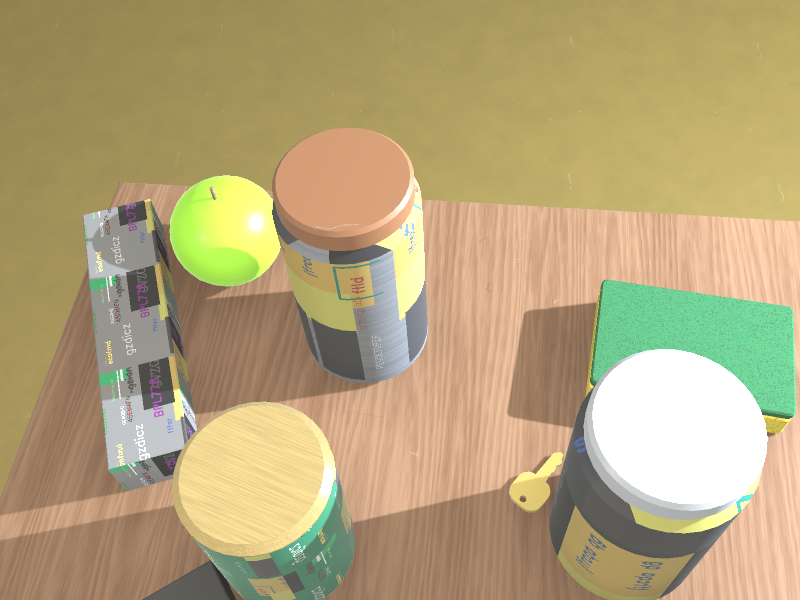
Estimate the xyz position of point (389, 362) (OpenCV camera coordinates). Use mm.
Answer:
(-6, 37, 514)

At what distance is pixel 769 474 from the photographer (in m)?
0.491

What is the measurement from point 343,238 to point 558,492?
167mm

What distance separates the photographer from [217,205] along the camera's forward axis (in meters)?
0.533

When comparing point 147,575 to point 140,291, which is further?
point 140,291

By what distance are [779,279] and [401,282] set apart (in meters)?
0.267

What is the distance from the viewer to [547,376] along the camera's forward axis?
1.745 ft

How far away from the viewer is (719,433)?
35.5cm

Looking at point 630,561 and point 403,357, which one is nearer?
point 630,561

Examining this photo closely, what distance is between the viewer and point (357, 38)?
1.859 m

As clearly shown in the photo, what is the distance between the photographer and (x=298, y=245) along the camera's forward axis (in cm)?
42.8

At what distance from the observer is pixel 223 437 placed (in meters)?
0.401

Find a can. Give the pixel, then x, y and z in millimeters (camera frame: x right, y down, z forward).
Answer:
[266, 502], at (-59, 89, 383)

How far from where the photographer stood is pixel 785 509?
480 mm

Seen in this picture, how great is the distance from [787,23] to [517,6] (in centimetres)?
56.4

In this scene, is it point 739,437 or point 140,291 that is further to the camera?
point 140,291

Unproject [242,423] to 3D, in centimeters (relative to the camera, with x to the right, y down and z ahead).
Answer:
(-7.3, 5.8, 40.4)

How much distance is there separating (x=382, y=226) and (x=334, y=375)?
148 millimetres
